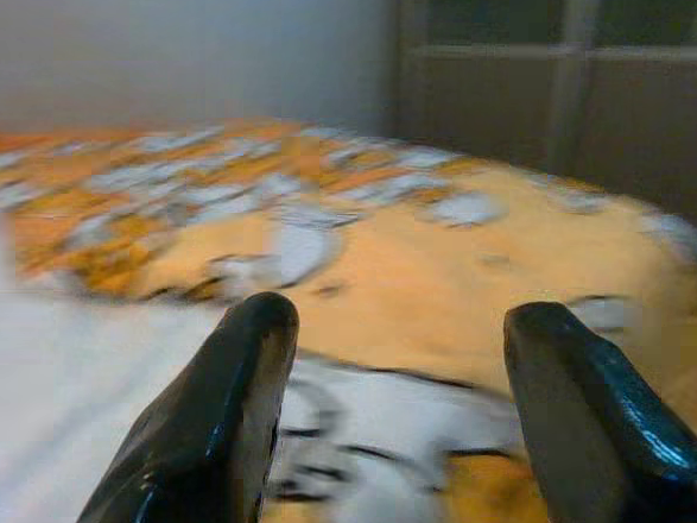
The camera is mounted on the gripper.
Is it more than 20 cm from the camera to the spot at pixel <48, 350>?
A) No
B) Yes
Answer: B
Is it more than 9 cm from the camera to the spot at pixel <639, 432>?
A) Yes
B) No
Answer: B
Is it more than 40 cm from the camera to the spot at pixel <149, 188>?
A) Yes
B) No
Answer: A
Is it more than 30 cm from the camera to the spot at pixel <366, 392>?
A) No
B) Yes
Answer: B
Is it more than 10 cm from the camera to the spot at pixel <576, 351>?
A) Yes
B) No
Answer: B
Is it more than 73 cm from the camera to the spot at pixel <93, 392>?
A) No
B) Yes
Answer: A
